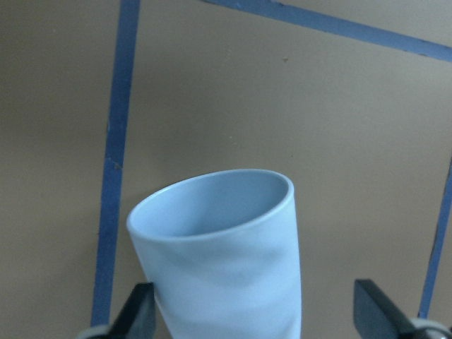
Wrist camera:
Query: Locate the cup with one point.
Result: [226, 261]
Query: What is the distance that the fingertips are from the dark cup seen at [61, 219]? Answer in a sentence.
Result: I can't spot any dark cup.
